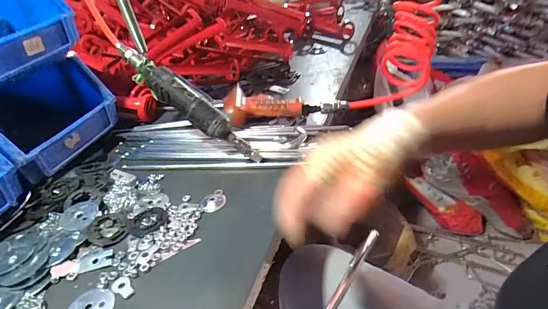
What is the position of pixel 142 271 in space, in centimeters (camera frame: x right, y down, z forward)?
(-14.3, 12.6, 37.1)

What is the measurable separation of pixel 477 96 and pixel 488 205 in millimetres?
849

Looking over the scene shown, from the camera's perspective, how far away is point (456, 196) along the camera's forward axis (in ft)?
3.44

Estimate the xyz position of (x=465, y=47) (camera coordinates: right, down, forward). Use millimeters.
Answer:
(677, -379, 1214)

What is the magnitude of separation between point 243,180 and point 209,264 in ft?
0.47

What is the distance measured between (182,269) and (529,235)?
1.10 m

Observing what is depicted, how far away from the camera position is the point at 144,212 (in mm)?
445

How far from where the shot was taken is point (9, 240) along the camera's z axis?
43.8 centimetres

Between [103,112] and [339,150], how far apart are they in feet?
1.47

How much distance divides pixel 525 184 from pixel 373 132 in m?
0.86

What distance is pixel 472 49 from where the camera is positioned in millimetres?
1214

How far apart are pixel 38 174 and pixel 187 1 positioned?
0.69 m

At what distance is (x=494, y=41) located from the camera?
118.9 centimetres

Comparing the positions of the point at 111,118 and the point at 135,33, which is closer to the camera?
the point at 135,33

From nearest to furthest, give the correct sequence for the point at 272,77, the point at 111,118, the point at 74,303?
the point at 74,303, the point at 111,118, the point at 272,77

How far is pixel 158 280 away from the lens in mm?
362

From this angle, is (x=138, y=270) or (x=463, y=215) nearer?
(x=138, y=270)

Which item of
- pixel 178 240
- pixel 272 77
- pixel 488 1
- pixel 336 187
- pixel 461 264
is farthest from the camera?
pixel 488 1

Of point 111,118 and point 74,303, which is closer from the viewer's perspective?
point 74,303

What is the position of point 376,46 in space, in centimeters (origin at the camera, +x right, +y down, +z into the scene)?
(36.6, -38.4, 122.0)

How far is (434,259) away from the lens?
3.271 ft

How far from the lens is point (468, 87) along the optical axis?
14.14 inches

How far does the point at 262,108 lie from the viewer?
0.60m
